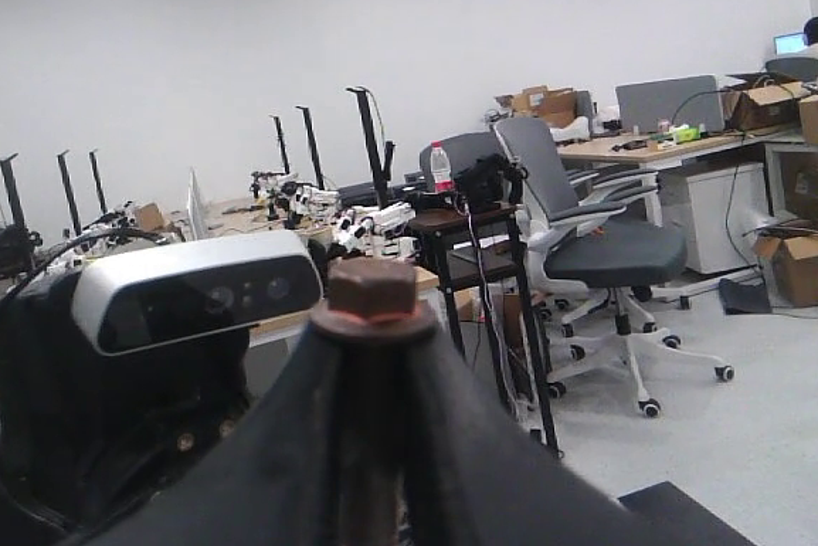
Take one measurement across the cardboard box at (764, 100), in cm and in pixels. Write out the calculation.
Physical span: about 19.2 cm
Endpoints: (763, 86), (768, 124)
Apparent span = sqrt((768 - 763)^2 + (124 - 86)^2) = 38 px
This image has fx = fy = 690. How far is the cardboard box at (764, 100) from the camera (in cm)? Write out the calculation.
Depth = focal length * physical span / apparent span = 690 * 19.2 / 38 = 348.6 cm
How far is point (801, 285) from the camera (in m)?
3.014
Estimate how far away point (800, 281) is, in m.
3.011
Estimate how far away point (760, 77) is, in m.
3.596
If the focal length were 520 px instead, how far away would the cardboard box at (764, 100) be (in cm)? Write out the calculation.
Depth = focal length * physical span / apparent span = 520 * 19.2 / 38 = 262.7 cm
